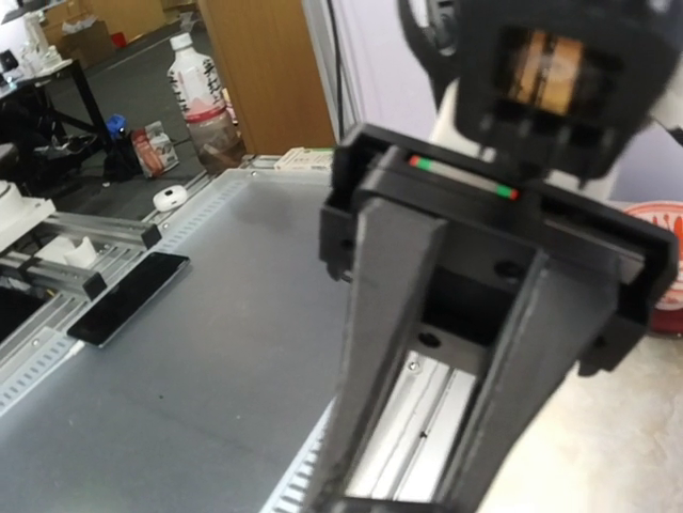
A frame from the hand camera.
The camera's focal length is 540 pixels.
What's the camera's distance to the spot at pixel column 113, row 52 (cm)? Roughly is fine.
About 498 centimeters from the camera.
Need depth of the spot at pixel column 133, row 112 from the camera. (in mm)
Its depth is about 3724 millimeters.
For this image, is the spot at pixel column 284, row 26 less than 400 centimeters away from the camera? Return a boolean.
true
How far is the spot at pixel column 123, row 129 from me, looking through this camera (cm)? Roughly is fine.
About 343 centimeters from the camera.
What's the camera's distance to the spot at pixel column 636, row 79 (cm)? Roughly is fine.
Approximately 8 centimeters.
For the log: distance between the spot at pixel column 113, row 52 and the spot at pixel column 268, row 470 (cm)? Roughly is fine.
Estimated: 551 centimeters.
